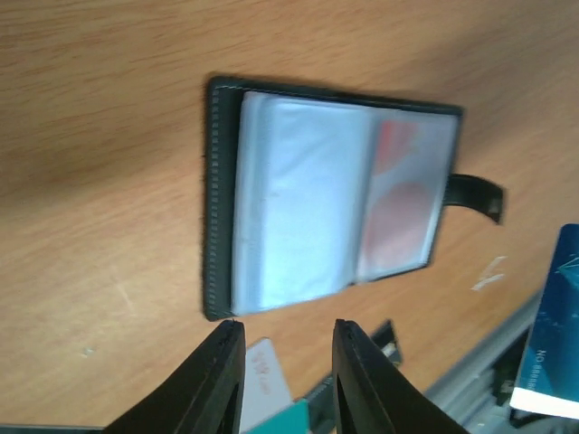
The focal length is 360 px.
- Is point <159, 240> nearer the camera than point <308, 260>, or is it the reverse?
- Point <159, 240>
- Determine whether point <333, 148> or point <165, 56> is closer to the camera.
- Point <165, 56>
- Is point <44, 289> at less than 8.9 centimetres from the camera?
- Nope
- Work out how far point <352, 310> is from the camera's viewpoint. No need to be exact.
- 22 centimetres
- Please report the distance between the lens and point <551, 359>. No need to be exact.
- 15 centimetres
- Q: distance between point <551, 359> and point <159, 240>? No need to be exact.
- 17 centimetres
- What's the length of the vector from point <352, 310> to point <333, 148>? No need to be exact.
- 11 centimetres
